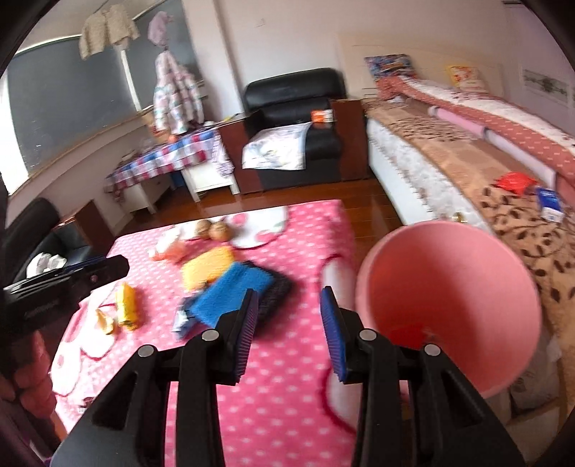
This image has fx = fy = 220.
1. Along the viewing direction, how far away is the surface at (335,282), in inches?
9.5 inches
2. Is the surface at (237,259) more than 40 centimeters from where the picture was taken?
nope
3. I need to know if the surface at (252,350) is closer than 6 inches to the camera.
nope
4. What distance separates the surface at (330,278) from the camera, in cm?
24.5 centimeters
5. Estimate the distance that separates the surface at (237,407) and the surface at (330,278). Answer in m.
0.170 meters
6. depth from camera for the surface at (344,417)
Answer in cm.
13.0 centimeters
